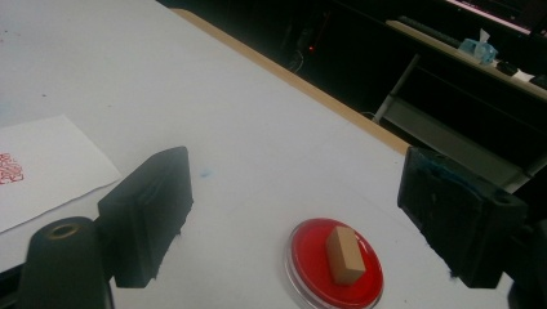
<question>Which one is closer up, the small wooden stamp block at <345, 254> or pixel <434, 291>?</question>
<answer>The small wooden stamp block at <345, 254>.</answer>
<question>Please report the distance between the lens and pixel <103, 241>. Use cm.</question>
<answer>6 centimetres.</answer>
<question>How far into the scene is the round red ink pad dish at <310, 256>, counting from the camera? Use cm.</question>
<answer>21 centimetres.</answer>
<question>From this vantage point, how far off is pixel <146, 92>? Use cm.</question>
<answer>33 centimetres.</answer>
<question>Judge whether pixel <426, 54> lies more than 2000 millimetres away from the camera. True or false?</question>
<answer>False.</answer>
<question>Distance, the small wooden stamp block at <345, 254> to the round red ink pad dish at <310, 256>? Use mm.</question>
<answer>29 millimetres.</answer>
